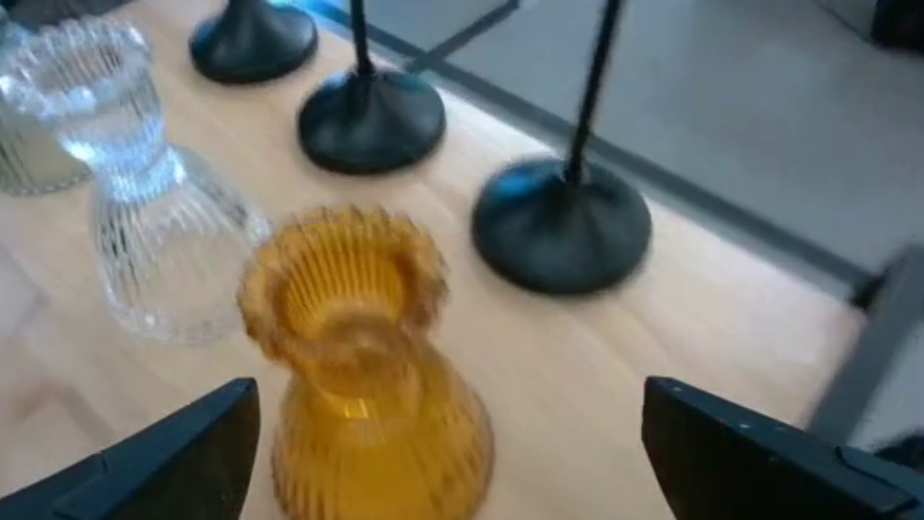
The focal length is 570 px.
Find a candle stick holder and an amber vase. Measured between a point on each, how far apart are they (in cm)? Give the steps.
Candle stick holder: pixel (372, 114), depth ≈ 24.1 cm
Amber vase: pixel (384, 445), depth ≈ 14.3 cm
Difference in the image plane ≈ 11.8 cm
Depth difference = 24.1 − 14.3 = 9.8 cm
Straight-line distance = √(difference in the image plane² + depth difference²) = √(11.8² + 9.8²) = 15.3 cm
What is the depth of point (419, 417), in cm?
14.4
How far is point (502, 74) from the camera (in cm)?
192.7
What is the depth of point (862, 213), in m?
1.456
